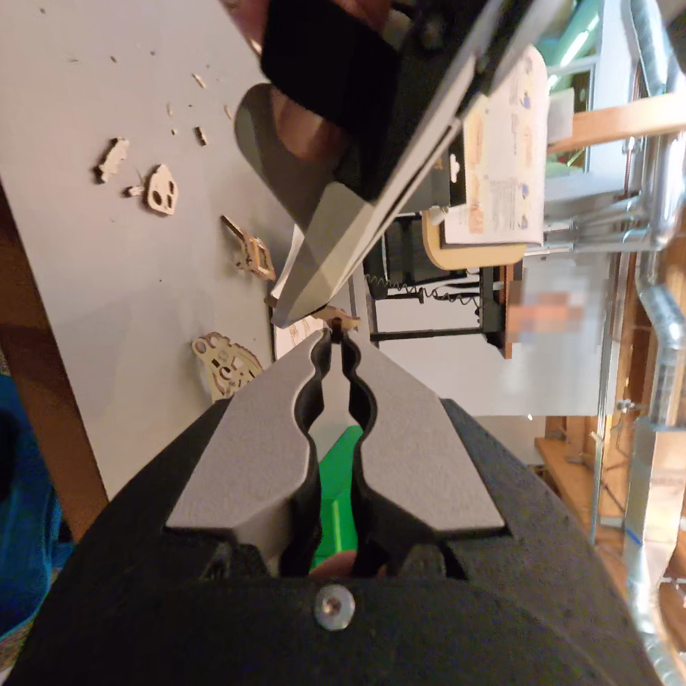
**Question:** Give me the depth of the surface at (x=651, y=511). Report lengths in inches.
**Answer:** The camera is 123.8 inches from the surface at (x=651, y=511).

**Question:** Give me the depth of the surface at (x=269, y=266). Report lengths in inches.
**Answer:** The camera is 12.2 inches from the surface at (x=269, y=266).

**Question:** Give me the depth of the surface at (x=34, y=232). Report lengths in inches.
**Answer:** The camera is 5.6 inches from the surface at (x=34, y=232).

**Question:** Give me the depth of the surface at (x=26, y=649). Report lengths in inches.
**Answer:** The camera is 1.8 inches from the surface at (x=26, y=649).

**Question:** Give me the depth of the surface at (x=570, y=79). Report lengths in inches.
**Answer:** The camera is 147.2 inches from the surface at (x=570, y=79).

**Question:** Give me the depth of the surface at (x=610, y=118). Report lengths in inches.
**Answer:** The camera is 95.4 inches from the surface at (x=610, y=118).

